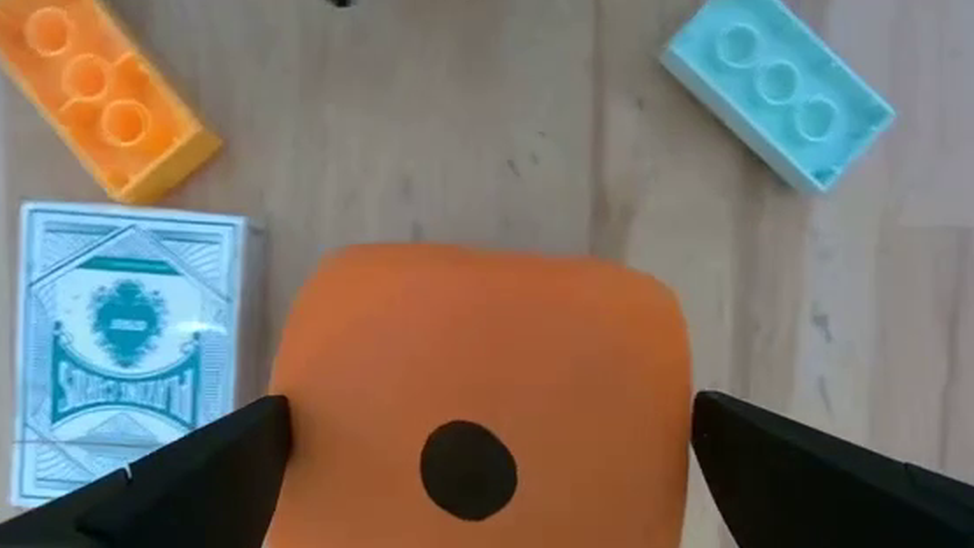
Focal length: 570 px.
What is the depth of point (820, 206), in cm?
18.2
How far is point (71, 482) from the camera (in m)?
0.17
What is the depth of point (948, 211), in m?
0.18
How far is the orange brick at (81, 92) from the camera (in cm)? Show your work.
Real size ≈ 3.2 cm
Endpoints: (47, 122), (137, 46)
Apparent size = sqrt((137 - 47)^2 + (122 - 46)^2) = 118 px
Depth = focal length * real size / apparent size = 570 * 3.2 / 118 = 15.5 cm
